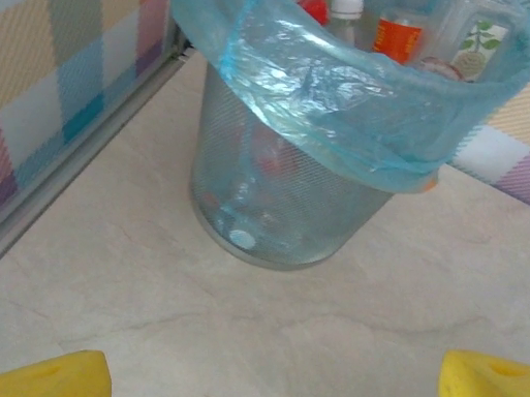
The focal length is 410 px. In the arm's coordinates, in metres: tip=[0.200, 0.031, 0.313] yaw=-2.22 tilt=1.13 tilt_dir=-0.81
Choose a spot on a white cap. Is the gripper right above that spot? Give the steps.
White cap: pixel (346, 7)
Where the gripper would land: below the image
Offset right in the image ≈ 0.108 m
Offset up in the image ≈ 0.392 m
Image right, in the arm's axes = (cos(yaw), sin(yaw)) = (cos(-2.22), sin(-2.22)) = (-0.605, -0.797)
Image up, in the arm's axes = (-sin(yaw), cos(yaw)) = (0.797, -0.605)
Move = offset right × image right + offset up × image up = 0.108 × (-0.605, -0.797) + 0.392 × (0.797, -0.605) = (0.247, -0.323) m
Target = tip + move = (0.200, 0.031) + (0.247, -0.323) = (0.447, -0.292) m
Length of the move = √(0.247² + (-0.323)²) = 0.407 m
Lined up (within 0.02 m)? 0.407 ≥ 0.02, so no
